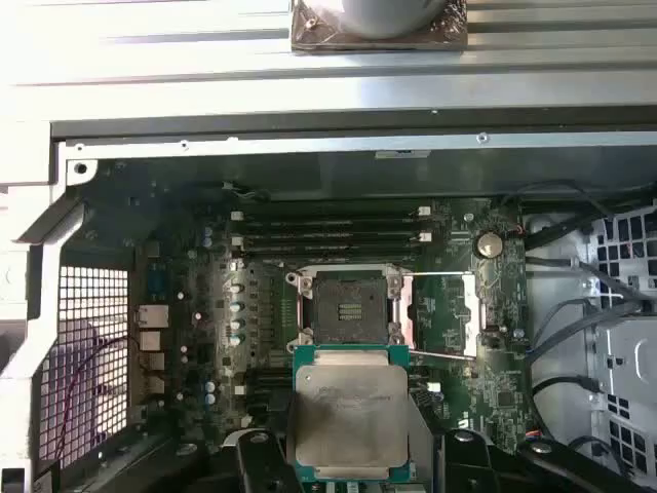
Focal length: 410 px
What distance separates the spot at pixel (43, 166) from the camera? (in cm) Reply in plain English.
The camera sees the spot at pixel (43, 166) at a depth of 19.0cm.
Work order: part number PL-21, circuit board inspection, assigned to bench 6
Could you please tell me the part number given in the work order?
The part number given in the work order is PL-21.
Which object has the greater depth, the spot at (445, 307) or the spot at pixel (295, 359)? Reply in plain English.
Out of the spot at (445, 307) and the spot at pixel (295, 359), the one further from the camera is the spot at (445, 307).
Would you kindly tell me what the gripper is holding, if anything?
The gripper is holding a silver computer processor with a green edge.
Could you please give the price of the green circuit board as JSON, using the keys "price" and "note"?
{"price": null, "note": "The price cannot be told from the photo."}
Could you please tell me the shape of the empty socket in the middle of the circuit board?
Roughly square
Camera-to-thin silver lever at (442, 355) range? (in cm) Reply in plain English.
The z-distance from the camera to the thin silver lever at (442, 355) is 32.4cm.
